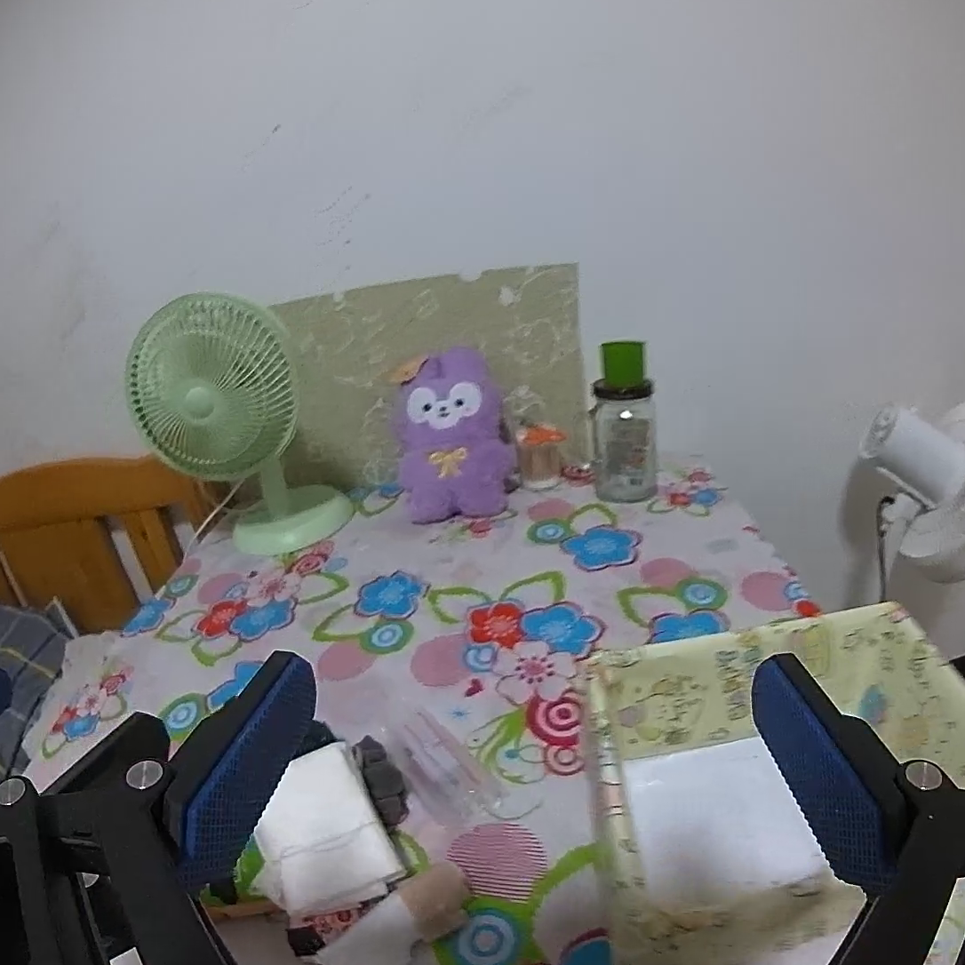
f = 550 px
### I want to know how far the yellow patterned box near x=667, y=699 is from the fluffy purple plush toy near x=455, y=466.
Roughly 416 millimetres in a straight line.

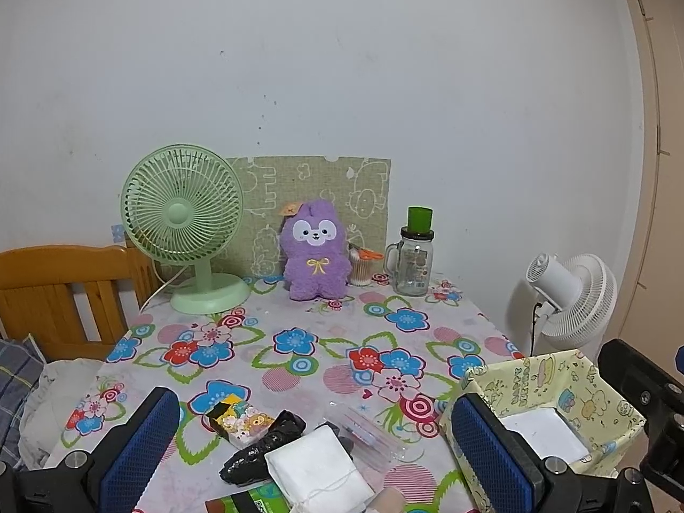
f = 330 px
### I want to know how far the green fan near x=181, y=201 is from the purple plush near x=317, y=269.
Roughly 296 millimetres in a straight line.

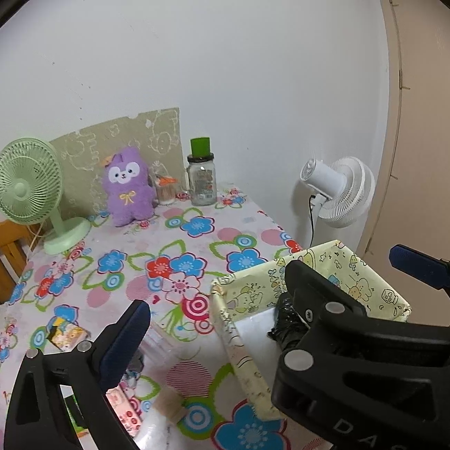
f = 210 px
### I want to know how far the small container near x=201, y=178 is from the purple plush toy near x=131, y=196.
Roughly 194 millimetres in a straight line.

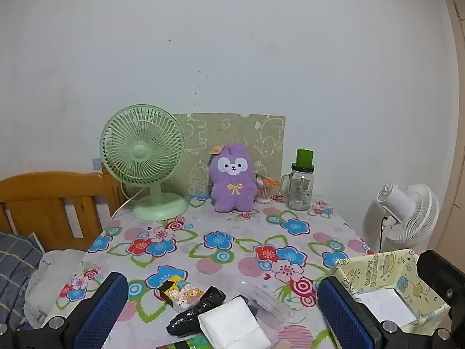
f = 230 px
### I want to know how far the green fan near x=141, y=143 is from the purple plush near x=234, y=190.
Roughly 297 millimetres in a straight line.

